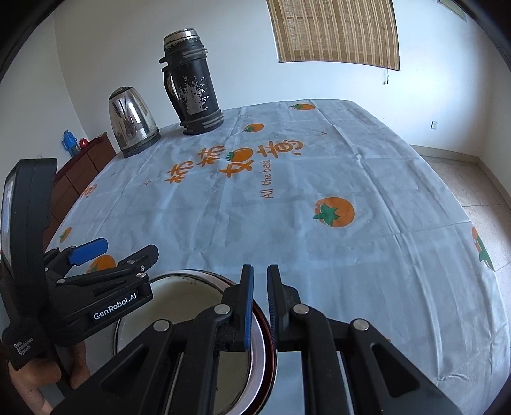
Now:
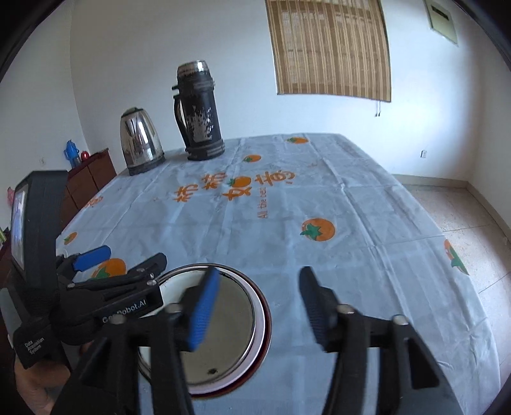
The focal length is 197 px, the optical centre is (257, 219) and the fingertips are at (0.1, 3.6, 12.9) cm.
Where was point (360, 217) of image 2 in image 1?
[381, 196]
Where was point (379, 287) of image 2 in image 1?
[406, 286]
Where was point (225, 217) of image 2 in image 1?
[223, 198]
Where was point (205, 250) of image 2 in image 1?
[200, 241]
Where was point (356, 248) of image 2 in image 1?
[380, 237]
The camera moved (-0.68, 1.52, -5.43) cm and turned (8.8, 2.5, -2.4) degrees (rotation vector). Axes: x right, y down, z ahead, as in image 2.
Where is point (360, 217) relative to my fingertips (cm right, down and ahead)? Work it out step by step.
In image 1: (381, 196)
Lens distortion: too large to triangulate
Estimated depth ≈ 30.6 cm
Right of the camera ≈ 17.7 cm
Down from the camera ≈ -0.3 cm
Offset = (right, down, depth) - fingertips = (17.7, -0.3, 30.6) - (0.1, 3.6, 12.9) = (17.6, -3.9, 17.7) cm
Between the fingers? no
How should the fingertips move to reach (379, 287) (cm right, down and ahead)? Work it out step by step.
In image 1: (406, 286)
Lens distortion: too large to triangulate
Estimated depth ≈ 19.9 cm
Right of the camera ≈ 15.1 cm
Down from the camera ≈ 8.4 cm
Offset = (right, down, depth) - fingertips = (15.1, 8.4, 19.9) - (0.1, 3.6, 12.9) = (15.0, 4.8, 7.0) cm
Between the fingers? no
